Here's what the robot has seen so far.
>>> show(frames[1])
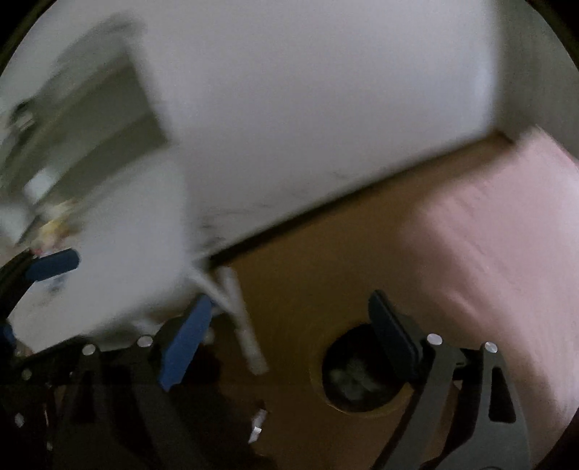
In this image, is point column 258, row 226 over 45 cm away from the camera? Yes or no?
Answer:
Yes.
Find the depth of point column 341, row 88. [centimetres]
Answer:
About 68.5 cm.
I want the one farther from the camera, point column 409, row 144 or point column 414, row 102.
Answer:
Point column 409, row 144.
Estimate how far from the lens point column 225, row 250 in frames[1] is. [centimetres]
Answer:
About 108.1 cm.
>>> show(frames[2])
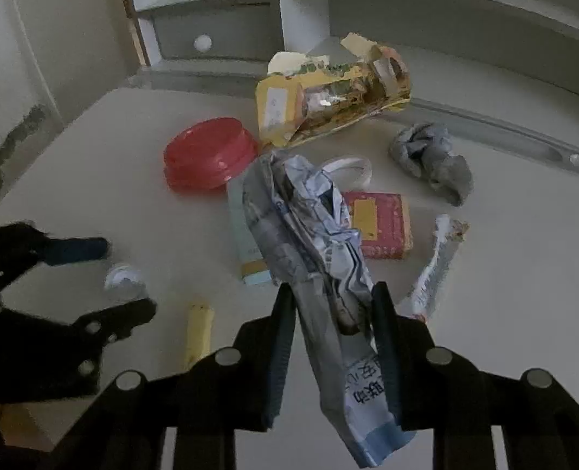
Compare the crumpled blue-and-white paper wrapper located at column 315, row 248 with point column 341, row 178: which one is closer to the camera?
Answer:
The crumpled blue-and-white paper wrapper located at column 315, row 248.
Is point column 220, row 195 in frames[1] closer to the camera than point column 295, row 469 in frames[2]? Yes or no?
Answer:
No.
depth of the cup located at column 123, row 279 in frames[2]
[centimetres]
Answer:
About 22.1 cm.
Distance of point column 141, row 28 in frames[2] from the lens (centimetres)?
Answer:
About 40.9 cm.
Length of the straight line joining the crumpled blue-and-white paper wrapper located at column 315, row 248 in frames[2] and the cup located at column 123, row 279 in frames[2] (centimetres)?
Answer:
About 16.6 cm.
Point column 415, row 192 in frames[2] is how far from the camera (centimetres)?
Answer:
About 23.6 cm.
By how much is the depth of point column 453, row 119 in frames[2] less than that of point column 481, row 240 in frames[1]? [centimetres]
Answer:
10.3 cm.
